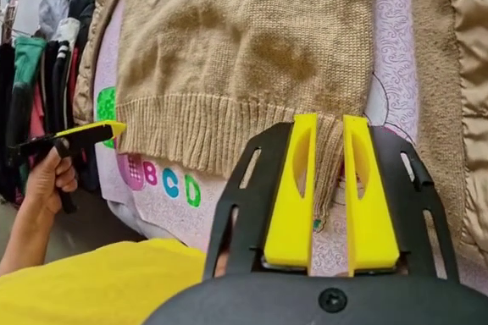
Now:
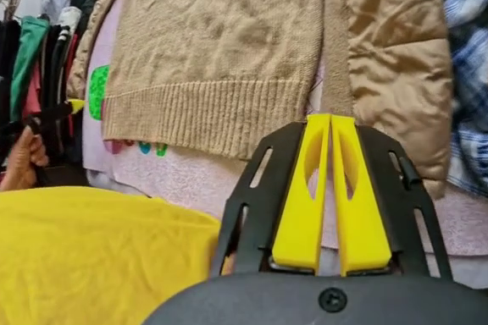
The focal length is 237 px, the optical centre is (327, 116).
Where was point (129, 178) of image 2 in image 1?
[156, 218]
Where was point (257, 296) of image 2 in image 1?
on the gripper
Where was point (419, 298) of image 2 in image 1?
on the gripper
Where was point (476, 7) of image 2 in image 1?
out of view
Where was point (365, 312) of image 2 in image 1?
on the gripper
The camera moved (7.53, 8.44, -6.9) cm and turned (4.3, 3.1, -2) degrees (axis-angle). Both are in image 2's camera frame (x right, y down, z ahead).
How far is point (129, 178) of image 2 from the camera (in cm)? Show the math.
In image 1: (156, 218)
Lens distortion: too large to triangulate
Depth ≈ 42.0 cm
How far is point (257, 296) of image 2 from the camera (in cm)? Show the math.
In image 1: it moves with the camera, so can't triangulate
Depth ≈ 4.4 cm
